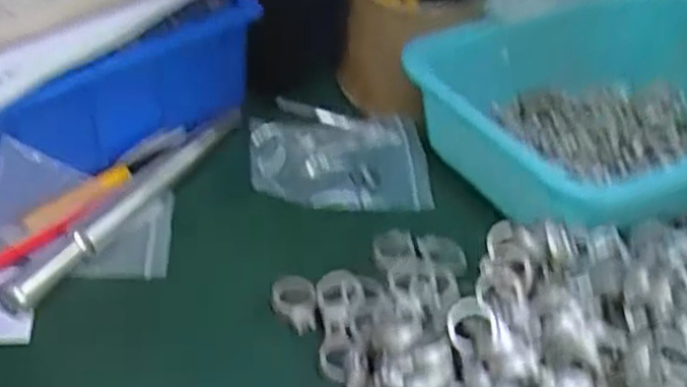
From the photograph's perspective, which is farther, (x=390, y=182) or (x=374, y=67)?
(x=374, y=67)

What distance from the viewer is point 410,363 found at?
0.381 metres

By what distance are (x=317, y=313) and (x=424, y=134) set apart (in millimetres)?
169

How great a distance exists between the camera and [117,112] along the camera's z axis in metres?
0.547

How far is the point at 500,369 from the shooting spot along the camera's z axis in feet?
1.248

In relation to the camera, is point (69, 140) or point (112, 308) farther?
point (69, 140)

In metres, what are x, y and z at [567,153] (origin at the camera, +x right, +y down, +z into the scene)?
(0.150, -0.025, 0.554)

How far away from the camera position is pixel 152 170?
1.714 feet

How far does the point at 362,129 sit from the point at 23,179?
24.9 cm

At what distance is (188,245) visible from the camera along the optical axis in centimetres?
51.9

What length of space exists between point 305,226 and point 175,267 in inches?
3.73

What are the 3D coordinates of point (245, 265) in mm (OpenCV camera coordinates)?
(-66, 48, 515)

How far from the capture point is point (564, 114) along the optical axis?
567 mm

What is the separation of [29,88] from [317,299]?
22.2 cm

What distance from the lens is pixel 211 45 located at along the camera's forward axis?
1.844 ft

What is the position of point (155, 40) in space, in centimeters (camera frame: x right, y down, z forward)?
(-12.8, -10.3, 53.1)

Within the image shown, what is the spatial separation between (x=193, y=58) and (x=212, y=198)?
4.00 inches

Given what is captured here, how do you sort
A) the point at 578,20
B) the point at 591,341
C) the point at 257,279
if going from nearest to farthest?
the point at 591,341
the point at 257,279
the point at 578,20

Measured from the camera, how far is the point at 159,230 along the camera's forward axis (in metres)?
0.507

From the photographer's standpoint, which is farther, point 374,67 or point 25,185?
point 374,67

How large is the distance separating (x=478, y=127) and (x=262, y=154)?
0.150 m

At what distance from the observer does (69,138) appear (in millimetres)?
533

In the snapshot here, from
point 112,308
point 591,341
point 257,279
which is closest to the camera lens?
point 591,341
